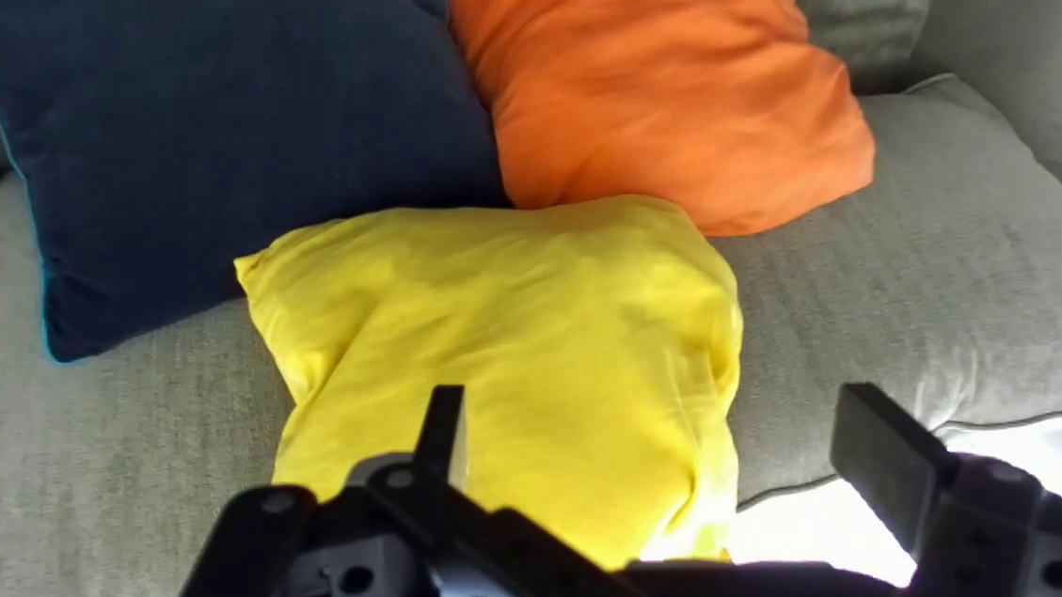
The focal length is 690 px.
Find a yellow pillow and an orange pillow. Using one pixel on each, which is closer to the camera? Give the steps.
Yellow pillow: pixel (559, 307), depth: about 47.4 cm
Orange pillow: pixel (658, 86), depth: about 61.7 cm
Depths: 47.4 < 61.7
Closer: yellow pillow
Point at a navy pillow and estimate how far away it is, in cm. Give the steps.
Location: (229, 110)
Edges: (14, 164), (447, 16)
Size in the image = sqrt((447 - 14)^2 + (164 - 16)^2) = 458 px
Real size: about 37.3 cm
Distance from the camera = focal length * real size / size in the image = 690 * 37.3 / 458 = 56.2 cm
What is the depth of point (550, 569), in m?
0.086
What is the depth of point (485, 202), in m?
0.633
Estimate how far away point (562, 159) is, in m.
0.621
